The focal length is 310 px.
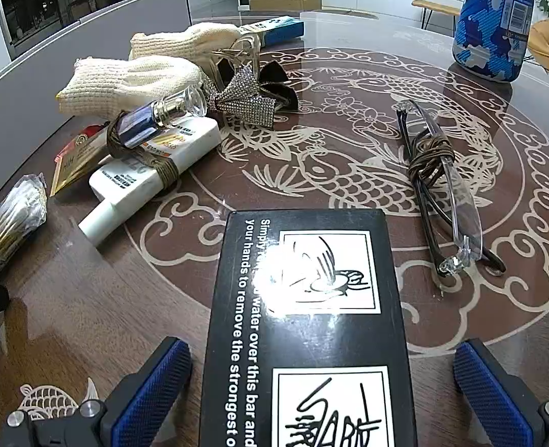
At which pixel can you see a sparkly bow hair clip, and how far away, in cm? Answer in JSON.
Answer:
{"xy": [249, 93], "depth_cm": 22.8}

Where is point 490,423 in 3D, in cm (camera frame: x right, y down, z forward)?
(7.1, 6.8, 6.9)

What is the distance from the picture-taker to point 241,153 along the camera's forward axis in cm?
21.8

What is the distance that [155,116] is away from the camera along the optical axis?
17.9 cm

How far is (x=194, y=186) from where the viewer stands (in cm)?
20.0

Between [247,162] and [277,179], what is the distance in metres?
0.029

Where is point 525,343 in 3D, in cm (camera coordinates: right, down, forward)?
(12.1, 5.9, 10.5)

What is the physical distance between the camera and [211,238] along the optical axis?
17.0cm

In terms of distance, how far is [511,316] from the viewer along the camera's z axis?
116 mm

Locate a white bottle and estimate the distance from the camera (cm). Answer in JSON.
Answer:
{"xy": [153, 172], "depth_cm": 18.5}

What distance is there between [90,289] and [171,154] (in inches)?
3.92

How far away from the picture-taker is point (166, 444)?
10.3 cm

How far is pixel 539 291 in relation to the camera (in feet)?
0.392

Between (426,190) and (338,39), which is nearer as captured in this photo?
(426,190)

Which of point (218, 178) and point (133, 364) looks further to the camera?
point (218, 178)

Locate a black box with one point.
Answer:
[310,370]

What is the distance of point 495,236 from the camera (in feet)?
0.486

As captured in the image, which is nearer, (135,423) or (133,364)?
(135,423)

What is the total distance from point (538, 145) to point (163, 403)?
1.089ft

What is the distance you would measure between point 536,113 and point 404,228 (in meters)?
0.267
